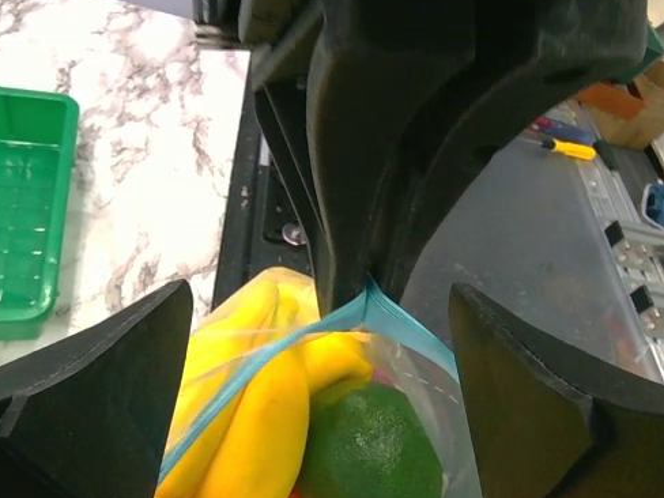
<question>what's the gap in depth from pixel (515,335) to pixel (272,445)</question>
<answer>108 mm</answer>
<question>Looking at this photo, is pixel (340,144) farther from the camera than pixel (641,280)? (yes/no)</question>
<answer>No</answer>
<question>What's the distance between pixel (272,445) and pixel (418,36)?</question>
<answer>178 mm</answer>
